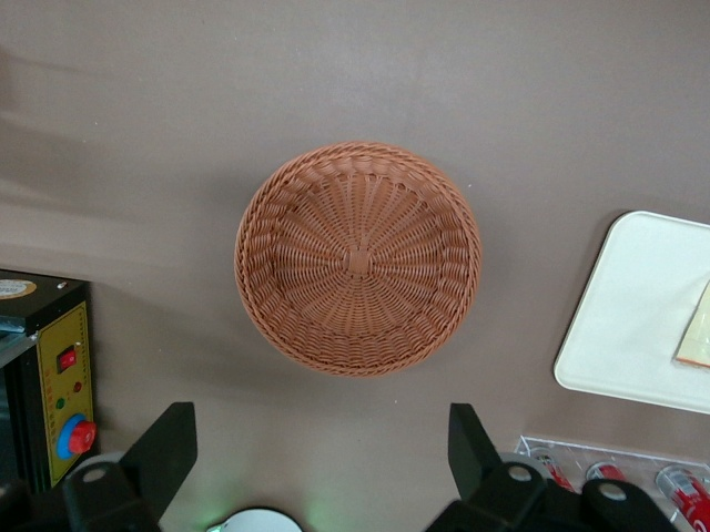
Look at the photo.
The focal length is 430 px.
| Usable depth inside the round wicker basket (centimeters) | 4.7 centimetres |
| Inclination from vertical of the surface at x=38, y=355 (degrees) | 4° |
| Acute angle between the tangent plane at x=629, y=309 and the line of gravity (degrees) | 90° |
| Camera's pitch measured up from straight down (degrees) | 18° |
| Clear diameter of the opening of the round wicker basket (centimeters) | 27.5 centimetres |
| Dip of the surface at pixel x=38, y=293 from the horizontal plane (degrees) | 90° |
